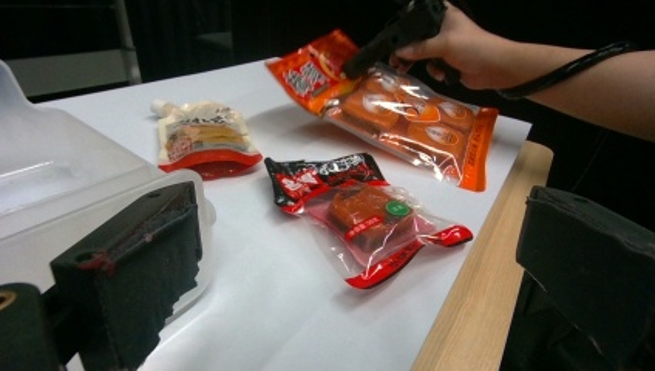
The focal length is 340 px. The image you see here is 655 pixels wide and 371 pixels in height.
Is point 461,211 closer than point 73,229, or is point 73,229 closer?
point 73,229

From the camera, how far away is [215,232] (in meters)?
0.242

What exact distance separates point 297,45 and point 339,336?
4.819 feet

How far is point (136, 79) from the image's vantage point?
65.41 inches

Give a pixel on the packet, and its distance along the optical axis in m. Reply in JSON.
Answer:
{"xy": [417, 129], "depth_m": 0.382}

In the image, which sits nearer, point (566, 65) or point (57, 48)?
point (566, 65)

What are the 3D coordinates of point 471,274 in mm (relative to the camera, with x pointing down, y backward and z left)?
(68, -256, -110)

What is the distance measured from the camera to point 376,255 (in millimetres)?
216

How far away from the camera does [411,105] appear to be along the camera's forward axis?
40.2cm

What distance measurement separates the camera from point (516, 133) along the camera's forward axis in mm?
464

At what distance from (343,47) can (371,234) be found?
28.7 cm

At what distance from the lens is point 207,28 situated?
93.45 inches

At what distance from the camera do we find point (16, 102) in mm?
258

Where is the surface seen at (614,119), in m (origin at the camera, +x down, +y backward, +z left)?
(-0.070, -0.353, -0.304)

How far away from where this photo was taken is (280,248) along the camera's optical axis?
235 mm

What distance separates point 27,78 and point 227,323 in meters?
1.796

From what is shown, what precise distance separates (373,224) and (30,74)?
5.932 ft
